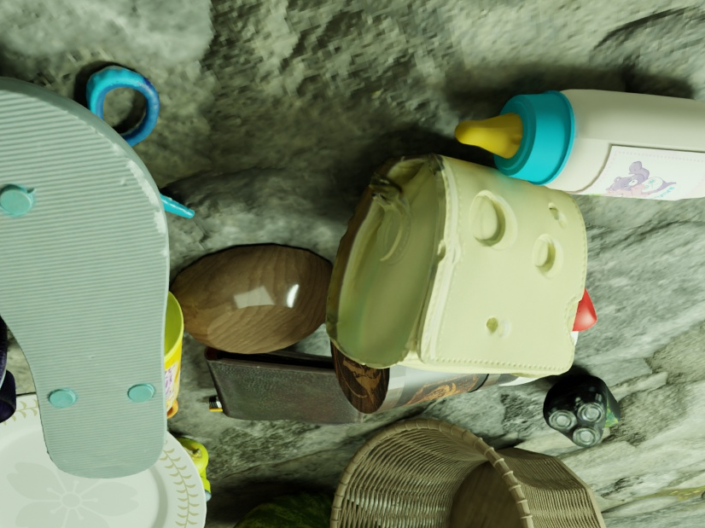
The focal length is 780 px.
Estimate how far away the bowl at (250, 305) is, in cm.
52.6
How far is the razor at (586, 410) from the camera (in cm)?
72.4
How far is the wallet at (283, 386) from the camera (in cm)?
61.1
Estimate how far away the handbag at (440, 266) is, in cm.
41.7
